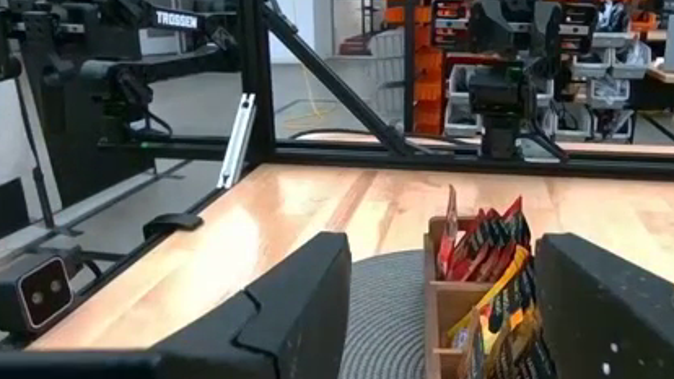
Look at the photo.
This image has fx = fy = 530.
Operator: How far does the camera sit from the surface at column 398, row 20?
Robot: 260.7 centimetres.
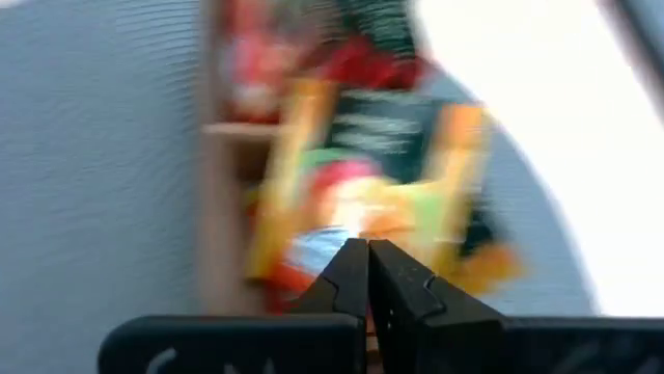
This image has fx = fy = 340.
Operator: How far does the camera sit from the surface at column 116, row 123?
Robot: 15.6 centimetres.
